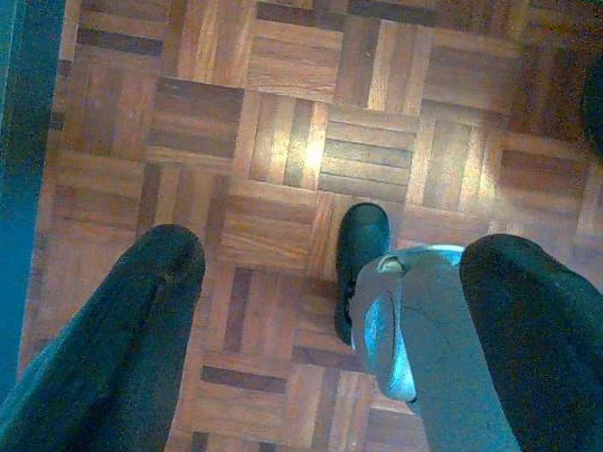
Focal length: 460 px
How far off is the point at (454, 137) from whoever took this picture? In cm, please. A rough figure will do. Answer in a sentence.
The z-distance from the camera to the point at (454, 137) is 63 centimetres.

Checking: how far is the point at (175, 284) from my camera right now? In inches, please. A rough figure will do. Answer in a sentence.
In camera coordinates, the point at (175, 284) has a depth of 3 inches.

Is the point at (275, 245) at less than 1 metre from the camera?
Yes

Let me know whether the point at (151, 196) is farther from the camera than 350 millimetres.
Yes

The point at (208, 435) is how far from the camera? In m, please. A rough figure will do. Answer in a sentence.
The point at (208, 435) lies at roughly 0.66 metres from the camera.

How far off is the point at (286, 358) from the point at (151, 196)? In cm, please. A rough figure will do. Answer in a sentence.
Taking depth into account, the point at (151, 196) and the point at (286, 358) are 30 centimetres apart.

